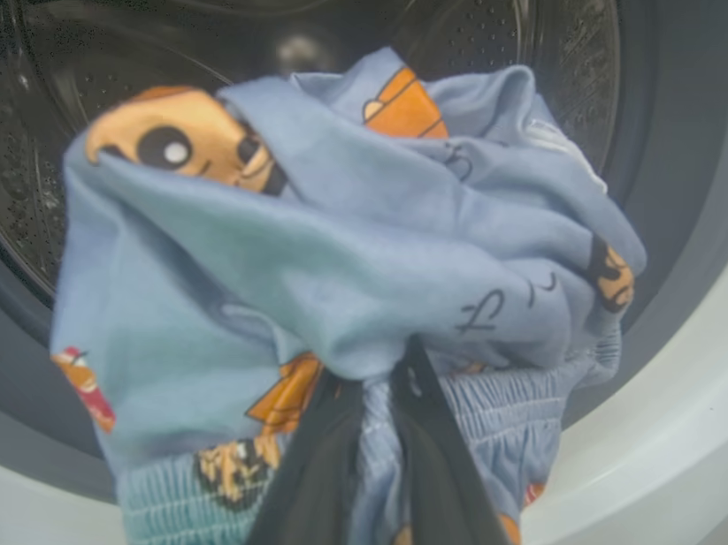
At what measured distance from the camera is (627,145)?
0.539 ft

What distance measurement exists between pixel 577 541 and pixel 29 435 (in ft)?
0.973

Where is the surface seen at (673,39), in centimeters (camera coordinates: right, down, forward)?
(10.0, -7.6, 12.9)

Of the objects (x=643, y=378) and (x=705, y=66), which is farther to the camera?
(x=643, y=378)

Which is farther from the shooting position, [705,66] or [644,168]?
[644,168]

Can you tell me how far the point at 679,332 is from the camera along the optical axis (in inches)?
7.46

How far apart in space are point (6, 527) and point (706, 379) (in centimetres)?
33.4

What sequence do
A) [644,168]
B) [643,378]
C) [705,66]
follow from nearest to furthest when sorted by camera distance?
[705,66] < [644,168] < [643,378]

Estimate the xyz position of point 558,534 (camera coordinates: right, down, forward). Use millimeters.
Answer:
(117, 158, 252)

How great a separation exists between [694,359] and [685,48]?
0.150 m

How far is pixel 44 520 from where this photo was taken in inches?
7.25

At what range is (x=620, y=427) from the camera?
22.5 centimetres

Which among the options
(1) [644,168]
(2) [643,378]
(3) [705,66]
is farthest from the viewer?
(2) [643,378]

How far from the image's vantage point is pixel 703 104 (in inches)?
5.20

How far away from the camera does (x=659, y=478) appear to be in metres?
0.235

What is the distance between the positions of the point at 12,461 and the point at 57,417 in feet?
0.083

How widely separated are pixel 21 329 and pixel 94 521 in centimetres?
9.2

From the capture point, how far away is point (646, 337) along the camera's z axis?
7.15 inches

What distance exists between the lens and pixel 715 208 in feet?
0.477

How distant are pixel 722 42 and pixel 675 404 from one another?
18.6 cm

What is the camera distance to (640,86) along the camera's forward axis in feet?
0.485

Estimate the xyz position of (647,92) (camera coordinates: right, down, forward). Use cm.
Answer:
(10.3, -6.6, 14.7)
